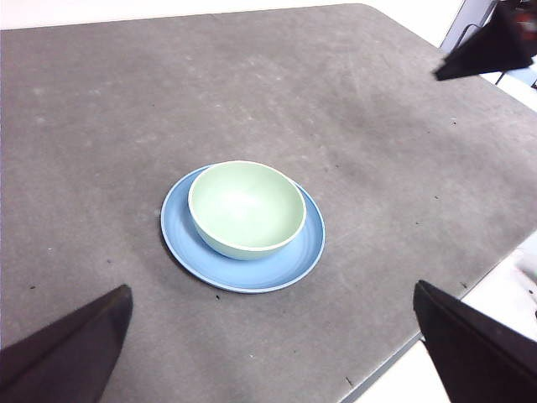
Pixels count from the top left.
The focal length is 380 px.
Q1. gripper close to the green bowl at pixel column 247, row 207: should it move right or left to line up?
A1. left

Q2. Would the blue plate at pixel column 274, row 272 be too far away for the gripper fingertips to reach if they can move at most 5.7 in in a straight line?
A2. yes

